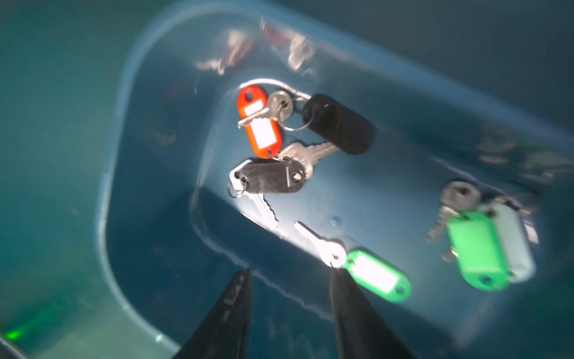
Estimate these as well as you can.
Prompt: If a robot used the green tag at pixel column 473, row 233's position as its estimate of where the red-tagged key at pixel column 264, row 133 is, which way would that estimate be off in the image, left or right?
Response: Right.

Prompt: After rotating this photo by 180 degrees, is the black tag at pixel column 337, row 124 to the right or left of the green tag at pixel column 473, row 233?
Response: Right.

